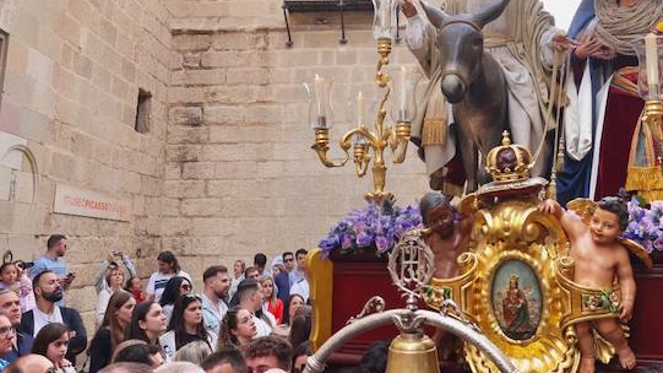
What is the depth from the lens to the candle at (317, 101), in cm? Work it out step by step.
Opposite edges: (316, 73), (316, 130)
True size across the view ≈ 32.4 cm
Size in pixels = 130 − 73 = 57 px
Focal length ≈ 810 px
Distance = focal length × true size / size in pixels = 810 × 32.4 / 57 = 460.4 cm
